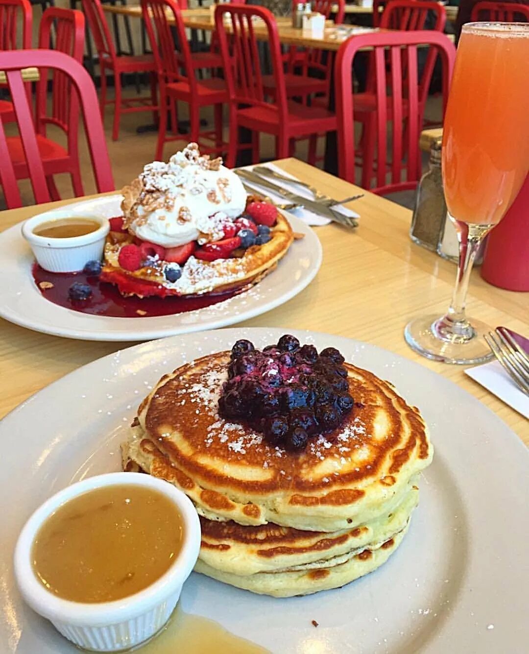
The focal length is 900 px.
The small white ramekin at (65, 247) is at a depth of 68.8cm.
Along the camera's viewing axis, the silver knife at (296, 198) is 83.3cm out.
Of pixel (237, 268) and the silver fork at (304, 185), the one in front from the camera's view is pixel (237, 268).
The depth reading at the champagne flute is 60.6cm.
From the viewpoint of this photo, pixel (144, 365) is 60.0cm away.
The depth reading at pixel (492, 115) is 58.9cm.
